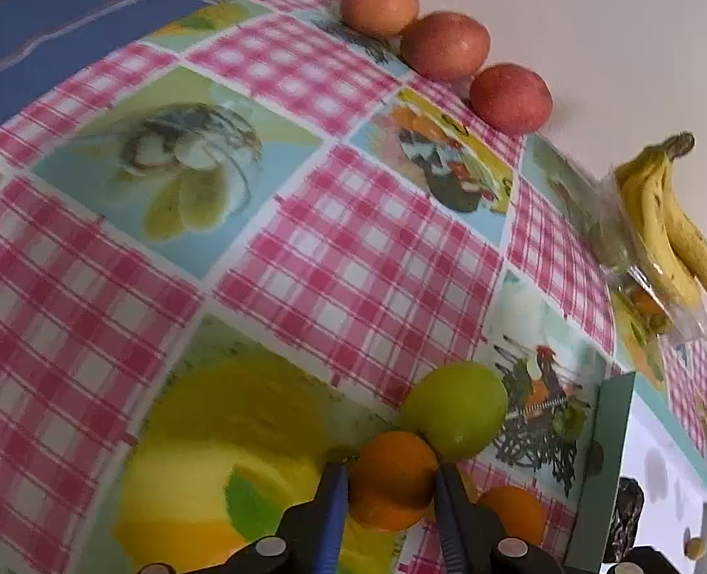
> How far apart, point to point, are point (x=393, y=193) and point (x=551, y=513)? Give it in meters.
0.20 meters.
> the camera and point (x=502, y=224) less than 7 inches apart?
No.
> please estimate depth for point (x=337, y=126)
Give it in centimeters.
22 centimeters.
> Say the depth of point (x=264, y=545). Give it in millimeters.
68 millimeters.
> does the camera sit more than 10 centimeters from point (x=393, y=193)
Yes.
